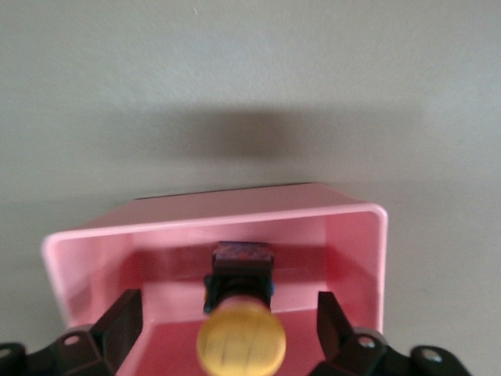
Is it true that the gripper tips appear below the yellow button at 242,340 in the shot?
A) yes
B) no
B) no
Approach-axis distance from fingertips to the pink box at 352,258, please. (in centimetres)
0.7 cm
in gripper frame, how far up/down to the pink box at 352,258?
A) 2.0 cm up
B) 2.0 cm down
A) 2.0 cm up
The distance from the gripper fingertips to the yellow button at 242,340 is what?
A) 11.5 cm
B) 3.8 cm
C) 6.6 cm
B) 3.8 cm
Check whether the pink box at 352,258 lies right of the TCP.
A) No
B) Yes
B) Yes
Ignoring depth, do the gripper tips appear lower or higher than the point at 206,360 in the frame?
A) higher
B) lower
A) higher
